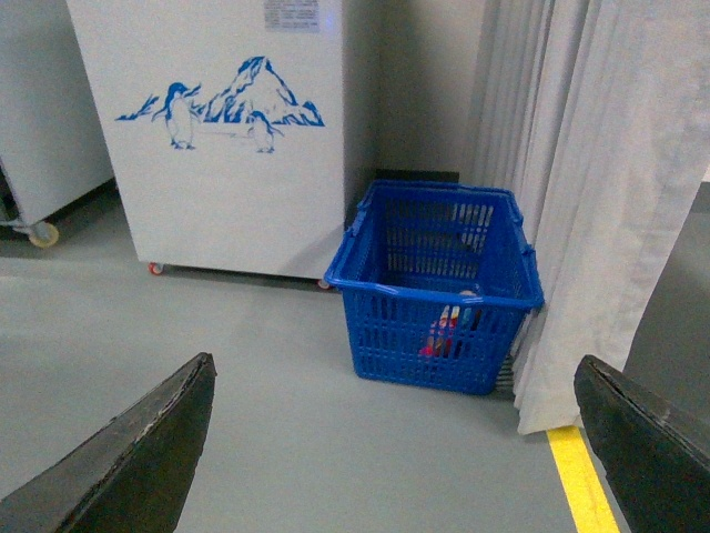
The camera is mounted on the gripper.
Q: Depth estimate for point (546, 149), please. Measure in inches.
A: Point (546, 149) sits about 27.2 inches away.
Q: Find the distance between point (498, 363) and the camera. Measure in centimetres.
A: About 74.2 centimetres from the camera.
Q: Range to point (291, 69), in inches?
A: 29.9 inches or so.
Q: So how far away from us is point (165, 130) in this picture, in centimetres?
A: Point (165, 130) sits about 85.9 centimetres away.
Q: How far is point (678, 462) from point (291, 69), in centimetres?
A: approx 80.3 centimetres
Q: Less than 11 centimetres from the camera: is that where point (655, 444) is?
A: yes
